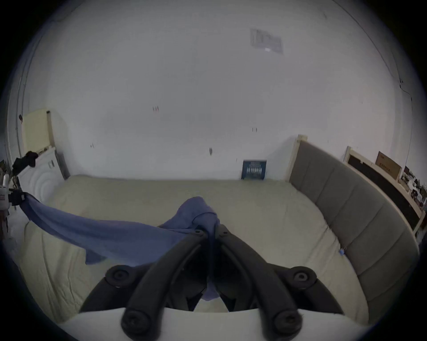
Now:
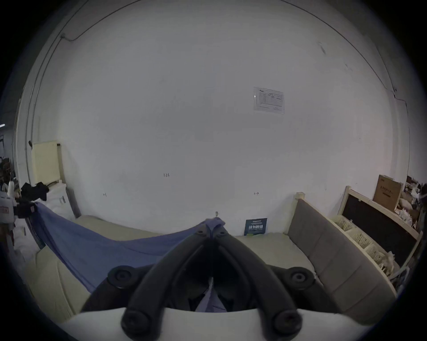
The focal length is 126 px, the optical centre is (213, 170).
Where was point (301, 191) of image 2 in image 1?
[303, 133]
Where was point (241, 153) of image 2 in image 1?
[237, 82]
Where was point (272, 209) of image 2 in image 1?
[271, 151]
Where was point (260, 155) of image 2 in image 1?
[258, 87]
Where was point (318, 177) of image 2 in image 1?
[319, 126]
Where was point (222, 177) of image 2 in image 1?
[215, 106]
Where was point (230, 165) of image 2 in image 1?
[225, 94]
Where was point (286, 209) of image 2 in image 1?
[287, 154]
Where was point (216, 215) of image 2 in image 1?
[208, 152]
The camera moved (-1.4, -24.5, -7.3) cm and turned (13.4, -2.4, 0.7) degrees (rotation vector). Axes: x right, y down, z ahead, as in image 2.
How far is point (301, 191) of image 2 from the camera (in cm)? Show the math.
Match in image 1: (303, 133)
Lens distortion: too large to triangulate
Depth by eye: about 83.9 cm
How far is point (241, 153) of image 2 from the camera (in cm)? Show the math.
Match in image 1: (237, 82)
Lens distortion: too large to triangulate
Depth by eye: about 77.0 cm
